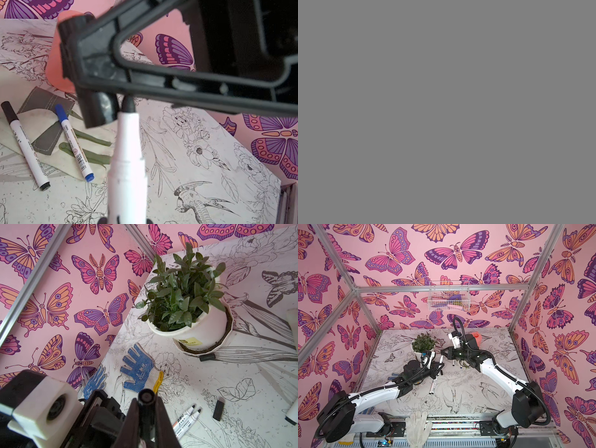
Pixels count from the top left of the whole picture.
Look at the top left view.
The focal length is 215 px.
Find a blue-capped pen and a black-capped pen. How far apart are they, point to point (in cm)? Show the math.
Blue-capped pen: at (75, 148), depth ~ 32.7 cm
Black-capped pen: at (25, 146), depth ~ 29.9 cm
Difference across the image ~ 6.2 cm
Depth difference = 32.7 - 29.9 = 2.8 cm
Straight-line distance = sqrt(difference across the image**2 + depth difference**2) = sqrt(6.2**2 + 2.8**2) = 6.8 cm
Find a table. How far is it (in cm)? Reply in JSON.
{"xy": [194, 174], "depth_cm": 43.6}
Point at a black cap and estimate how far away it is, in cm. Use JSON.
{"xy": [99, 110], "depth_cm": 7.1}
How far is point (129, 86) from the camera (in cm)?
6.7
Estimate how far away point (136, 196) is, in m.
0.064
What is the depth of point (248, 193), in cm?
46.9
